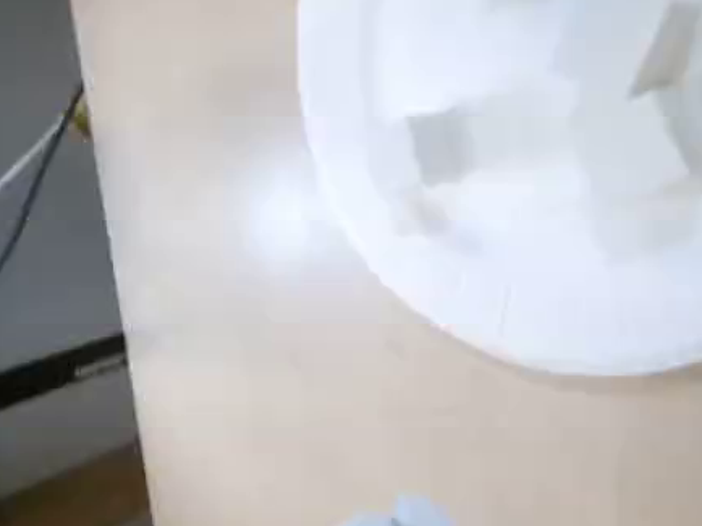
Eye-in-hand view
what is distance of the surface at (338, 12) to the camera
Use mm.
217 mm
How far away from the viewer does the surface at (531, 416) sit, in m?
0.202 m
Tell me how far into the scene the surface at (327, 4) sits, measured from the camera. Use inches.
8.6 in
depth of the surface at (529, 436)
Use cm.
20.4 cm
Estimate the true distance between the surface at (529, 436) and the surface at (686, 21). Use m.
0.129 m
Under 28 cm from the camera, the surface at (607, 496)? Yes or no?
Yes
